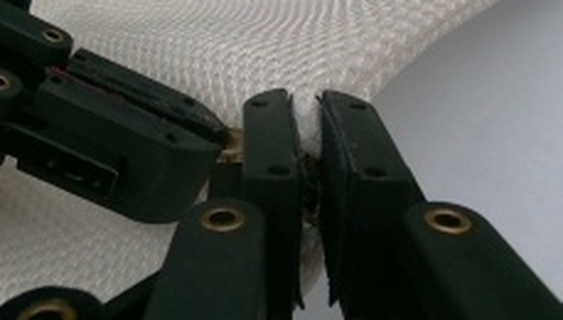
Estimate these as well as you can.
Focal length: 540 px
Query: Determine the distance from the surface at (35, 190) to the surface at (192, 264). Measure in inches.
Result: Roughly 4.9 in
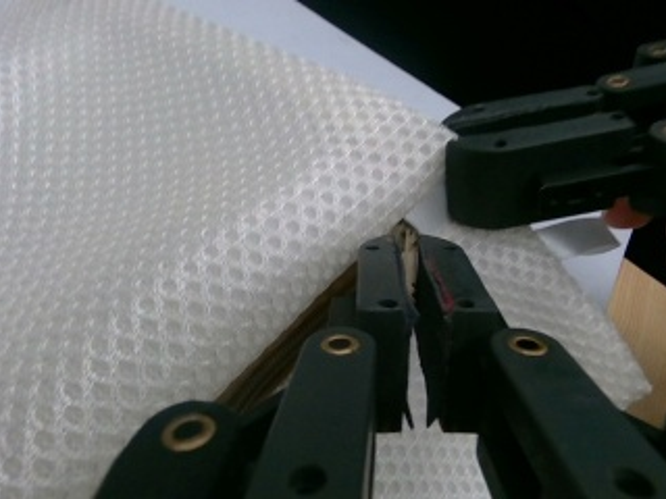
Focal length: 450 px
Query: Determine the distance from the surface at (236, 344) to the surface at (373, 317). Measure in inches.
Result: Roughly 1.5 in
